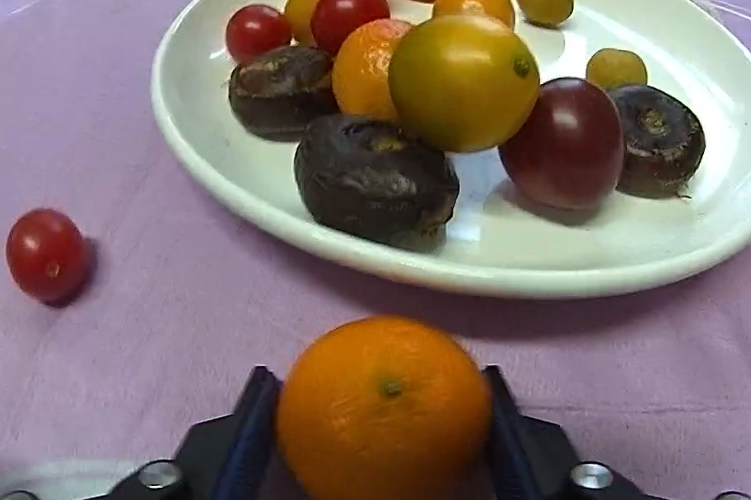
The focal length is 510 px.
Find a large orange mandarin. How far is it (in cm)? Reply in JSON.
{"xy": [382, 423], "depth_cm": 9.1}
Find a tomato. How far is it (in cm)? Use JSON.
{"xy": [48, 256], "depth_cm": 13.3}
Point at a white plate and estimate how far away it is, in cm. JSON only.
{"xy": [501, 249], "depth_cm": 14.4}
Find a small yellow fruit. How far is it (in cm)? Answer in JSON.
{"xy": [615, 67], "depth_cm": 17.0}
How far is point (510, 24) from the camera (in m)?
0.190
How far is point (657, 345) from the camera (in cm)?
13.0
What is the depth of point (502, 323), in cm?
13.8
